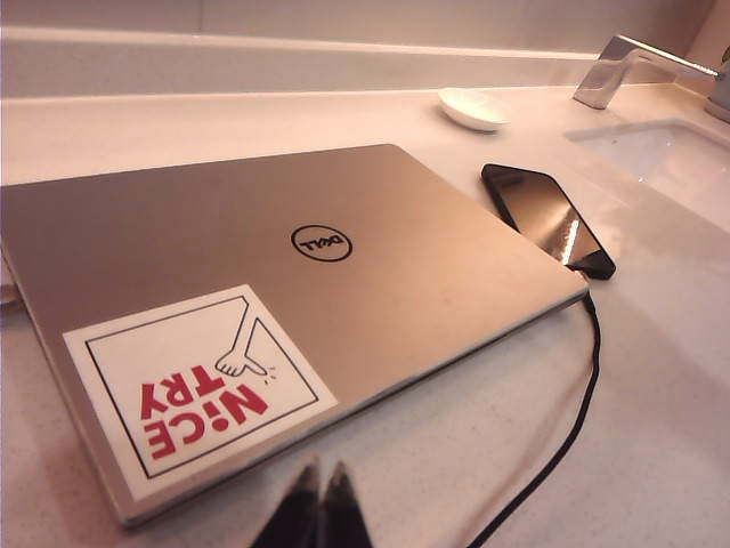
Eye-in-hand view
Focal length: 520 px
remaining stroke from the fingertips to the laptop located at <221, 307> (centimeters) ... 16.2
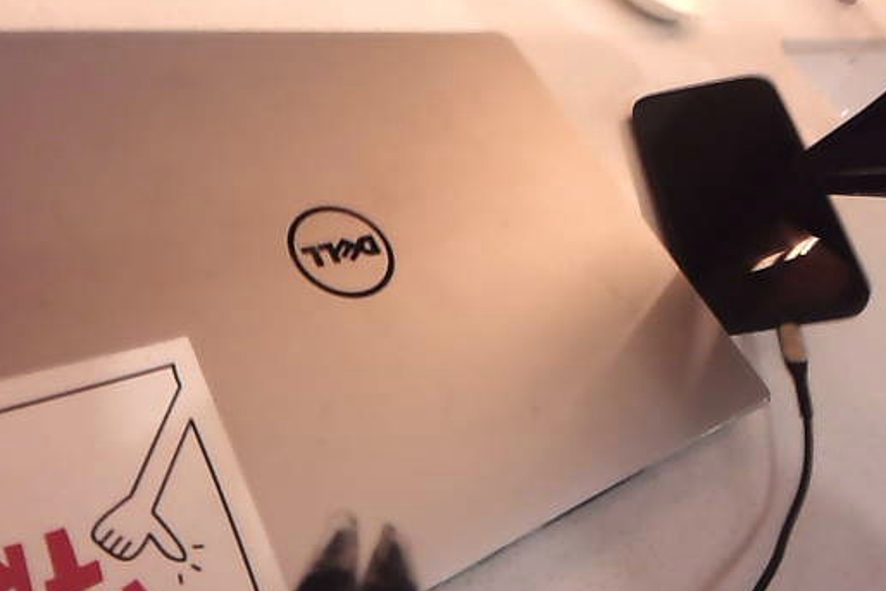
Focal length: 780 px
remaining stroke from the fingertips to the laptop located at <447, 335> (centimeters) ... 16.4
